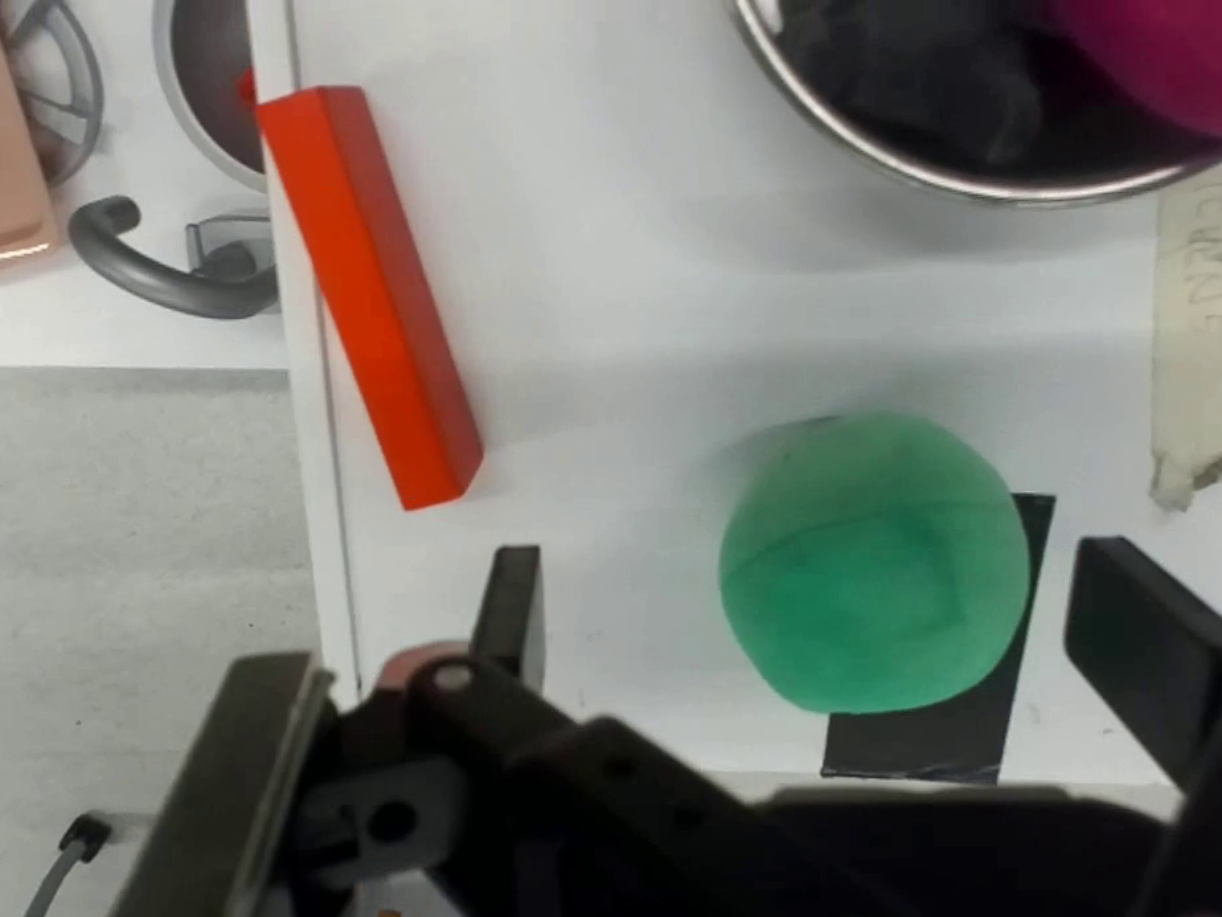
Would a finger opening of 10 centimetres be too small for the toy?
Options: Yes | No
No
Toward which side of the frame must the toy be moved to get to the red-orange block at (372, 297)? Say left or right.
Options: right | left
left
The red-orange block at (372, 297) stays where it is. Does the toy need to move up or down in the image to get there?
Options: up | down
up
